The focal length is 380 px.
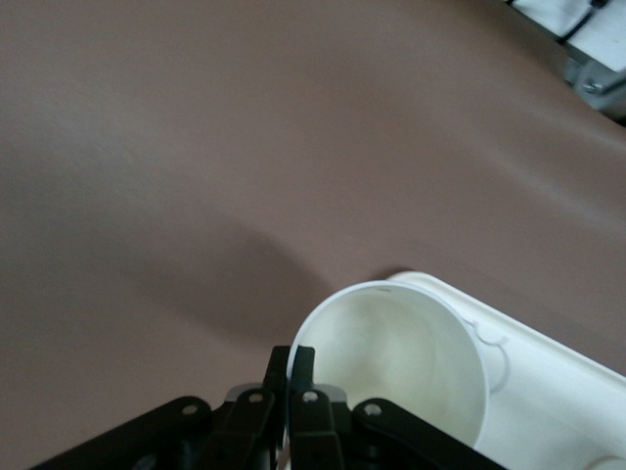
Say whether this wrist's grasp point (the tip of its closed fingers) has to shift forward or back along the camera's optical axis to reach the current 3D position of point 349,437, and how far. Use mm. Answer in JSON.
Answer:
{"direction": "back", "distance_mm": 57}

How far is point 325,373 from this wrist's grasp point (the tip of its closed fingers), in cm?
4.8

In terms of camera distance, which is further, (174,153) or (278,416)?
(174,153)

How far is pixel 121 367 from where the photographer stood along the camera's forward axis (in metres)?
0.261

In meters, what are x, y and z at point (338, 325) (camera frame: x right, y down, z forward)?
(0.013, 0.047, 0.208)

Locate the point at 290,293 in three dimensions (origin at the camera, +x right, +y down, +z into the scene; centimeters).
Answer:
(-1.9, 3.9, 27.3)

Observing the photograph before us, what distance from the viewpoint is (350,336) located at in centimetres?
20.9

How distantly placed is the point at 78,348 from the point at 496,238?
31.2cm

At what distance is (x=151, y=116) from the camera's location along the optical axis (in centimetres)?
27.2

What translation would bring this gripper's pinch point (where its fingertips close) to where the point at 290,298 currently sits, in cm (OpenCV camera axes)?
(-0.8, -2.0, 10.9)

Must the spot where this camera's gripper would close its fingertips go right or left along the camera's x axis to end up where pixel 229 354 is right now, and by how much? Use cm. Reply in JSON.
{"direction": "left", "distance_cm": 5.1}

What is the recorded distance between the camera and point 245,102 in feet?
0.914

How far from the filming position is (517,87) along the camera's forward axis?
0.296m

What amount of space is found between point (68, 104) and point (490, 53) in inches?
12.56

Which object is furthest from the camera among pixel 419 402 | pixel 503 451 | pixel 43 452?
pixel 503 451

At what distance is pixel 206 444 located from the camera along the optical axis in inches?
3.54

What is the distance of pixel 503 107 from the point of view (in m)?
0.294

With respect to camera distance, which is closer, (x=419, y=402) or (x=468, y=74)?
(x=419, y=402)

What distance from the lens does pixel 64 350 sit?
0.259 metres

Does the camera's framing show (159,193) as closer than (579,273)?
Yes

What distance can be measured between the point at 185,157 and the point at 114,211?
63 millimetres

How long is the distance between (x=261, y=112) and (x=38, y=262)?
18.9 cm

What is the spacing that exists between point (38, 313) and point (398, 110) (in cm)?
29.6

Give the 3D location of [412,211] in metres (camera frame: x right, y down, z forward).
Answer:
(0.072, -0.021, 0.284)

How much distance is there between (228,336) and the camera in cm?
26.8

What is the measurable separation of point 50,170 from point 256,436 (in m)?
0.261

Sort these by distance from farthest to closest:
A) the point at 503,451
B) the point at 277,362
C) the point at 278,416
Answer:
the point at 503,451 → the point at 277,362 → the point at 278,416
